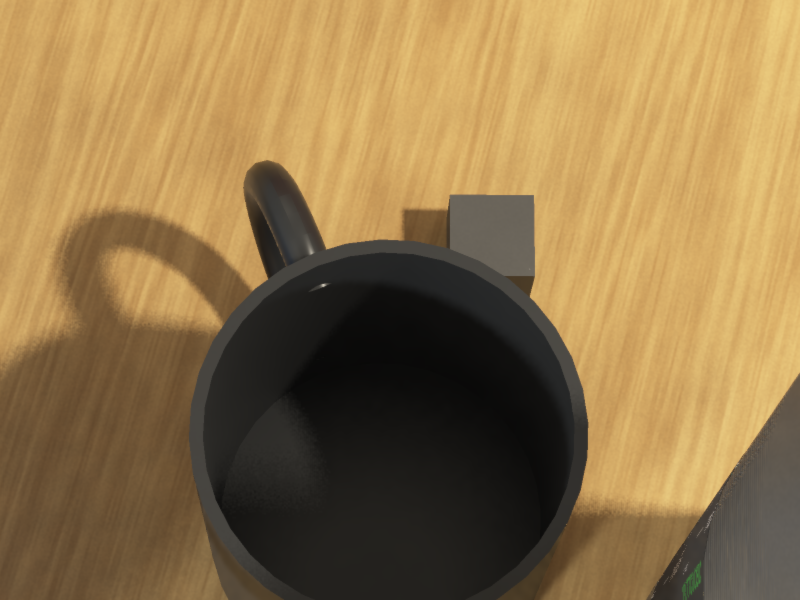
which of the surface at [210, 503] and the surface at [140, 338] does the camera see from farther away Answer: surface at [140, 338]
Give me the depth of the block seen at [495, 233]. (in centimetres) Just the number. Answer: 68.5
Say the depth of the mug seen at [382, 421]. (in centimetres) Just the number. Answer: 68.9
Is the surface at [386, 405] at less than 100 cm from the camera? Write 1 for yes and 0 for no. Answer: 1
